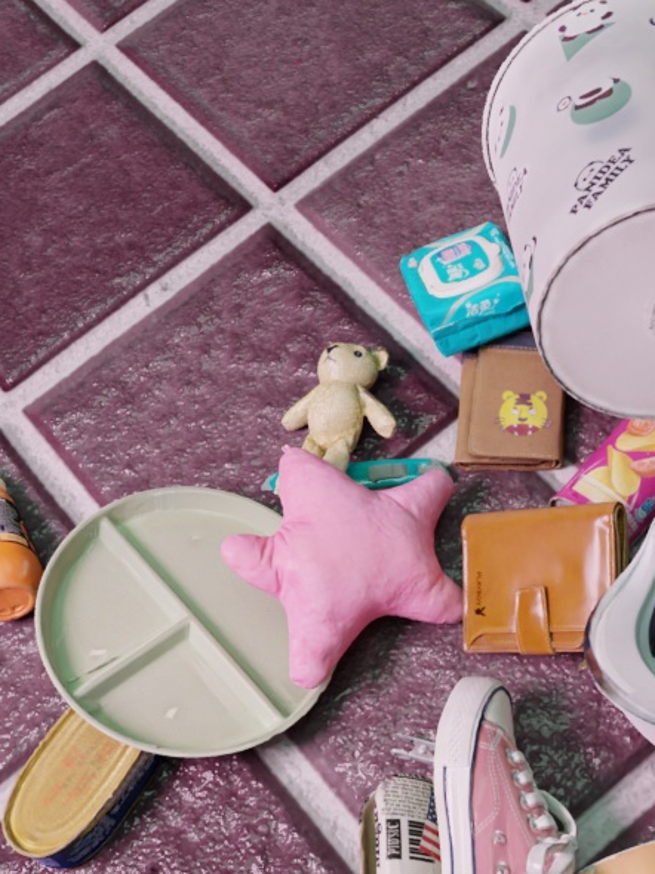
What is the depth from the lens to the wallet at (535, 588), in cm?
98.3
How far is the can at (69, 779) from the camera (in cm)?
101.3
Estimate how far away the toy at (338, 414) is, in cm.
109.8
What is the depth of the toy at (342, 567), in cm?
101.8
